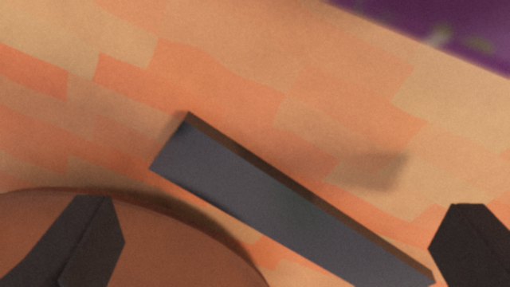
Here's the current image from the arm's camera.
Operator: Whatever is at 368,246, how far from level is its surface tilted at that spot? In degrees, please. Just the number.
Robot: 0
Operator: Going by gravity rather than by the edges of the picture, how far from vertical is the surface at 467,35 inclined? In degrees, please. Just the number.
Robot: 90
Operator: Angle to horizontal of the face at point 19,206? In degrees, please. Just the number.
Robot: 24
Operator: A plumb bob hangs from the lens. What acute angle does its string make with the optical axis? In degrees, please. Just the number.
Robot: 37
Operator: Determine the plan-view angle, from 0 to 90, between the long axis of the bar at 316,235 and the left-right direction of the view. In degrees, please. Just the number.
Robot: 37
